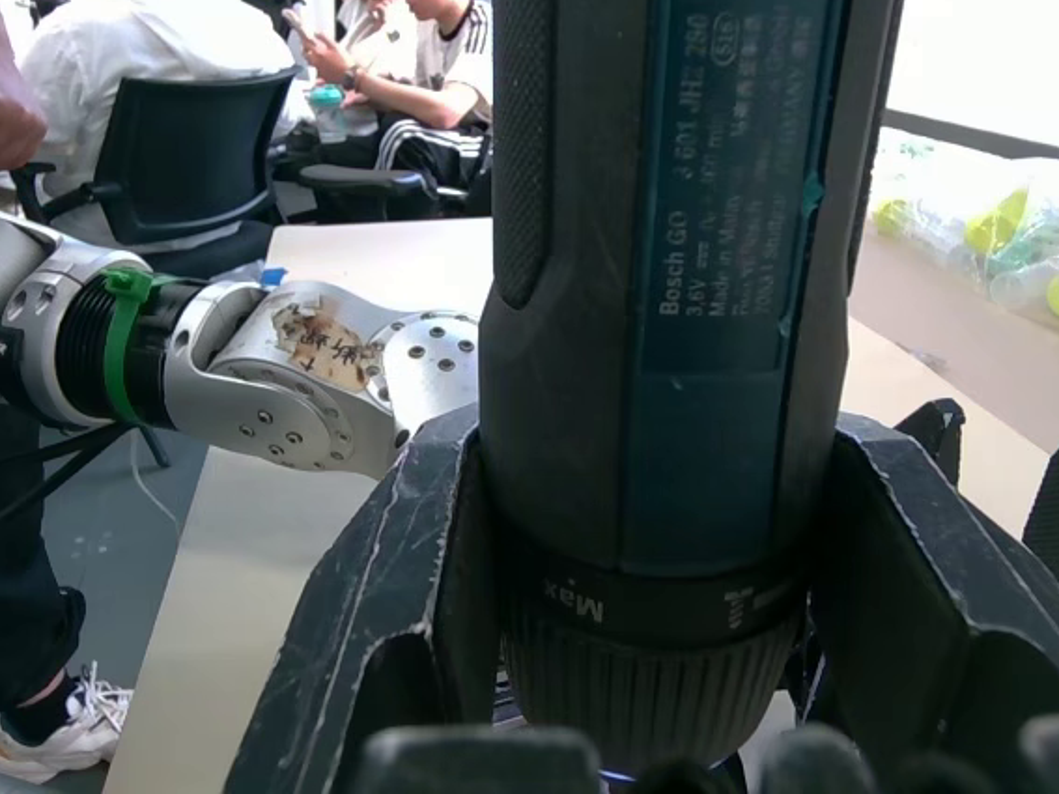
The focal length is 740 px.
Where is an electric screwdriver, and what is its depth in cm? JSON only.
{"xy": [691, 47], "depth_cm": 5.4}
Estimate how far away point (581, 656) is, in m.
0.075
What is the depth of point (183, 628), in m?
0.241
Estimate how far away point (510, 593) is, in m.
0.079
